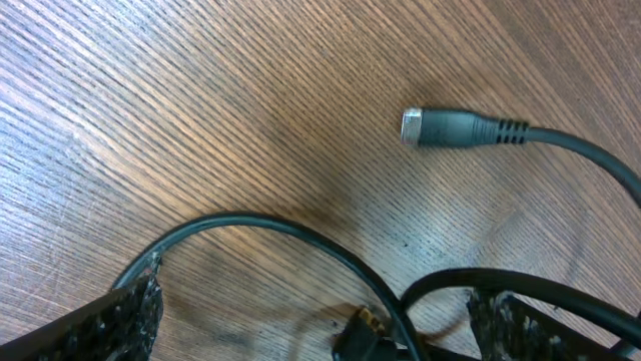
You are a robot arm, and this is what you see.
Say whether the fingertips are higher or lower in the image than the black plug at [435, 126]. Lower.
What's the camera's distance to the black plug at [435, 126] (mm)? 133 mm.
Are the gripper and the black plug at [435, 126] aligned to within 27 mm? No
